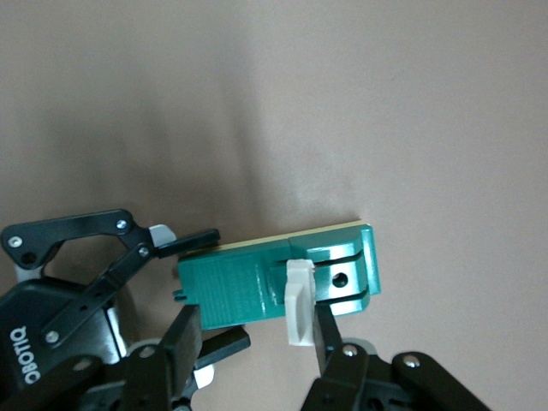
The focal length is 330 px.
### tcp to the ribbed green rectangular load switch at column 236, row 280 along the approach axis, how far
About 3.6 centimeters

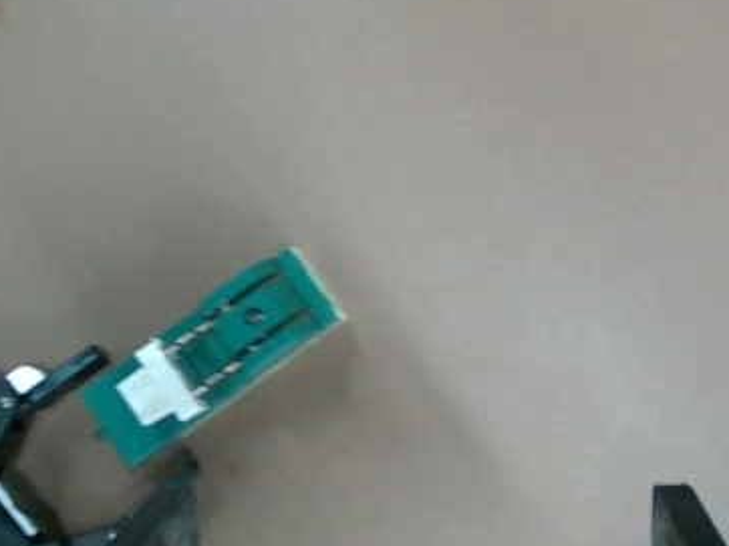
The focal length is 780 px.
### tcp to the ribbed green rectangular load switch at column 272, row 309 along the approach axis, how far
About 19.5 centimeters

